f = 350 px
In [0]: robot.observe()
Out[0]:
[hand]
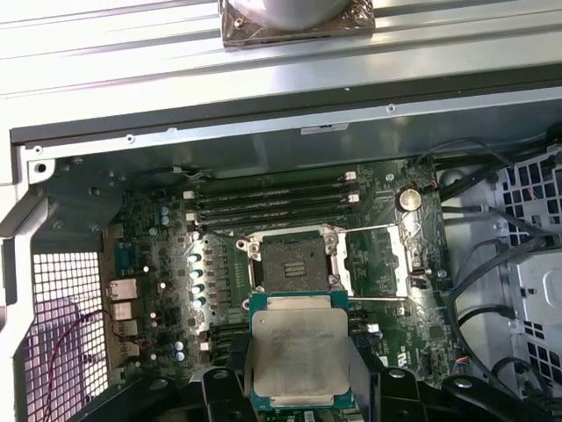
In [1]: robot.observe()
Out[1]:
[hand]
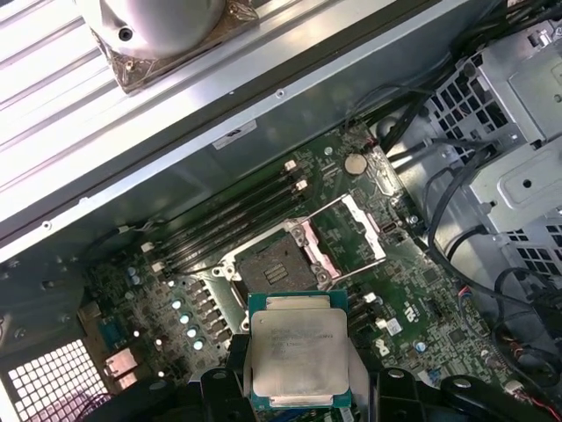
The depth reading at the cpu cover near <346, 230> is 13 inches.
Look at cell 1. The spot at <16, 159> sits 14 inches from the camera.
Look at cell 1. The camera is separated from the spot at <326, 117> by 11 inches.
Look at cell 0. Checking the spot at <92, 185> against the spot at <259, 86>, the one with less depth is the spot at <92, 185>.
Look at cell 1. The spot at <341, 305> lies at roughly 7 inches from the camera.
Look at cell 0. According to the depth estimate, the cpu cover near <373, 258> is 13 inches from the camera.
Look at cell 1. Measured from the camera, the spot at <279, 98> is 7 inches away.
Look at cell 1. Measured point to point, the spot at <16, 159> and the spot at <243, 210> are 9 inches apart.
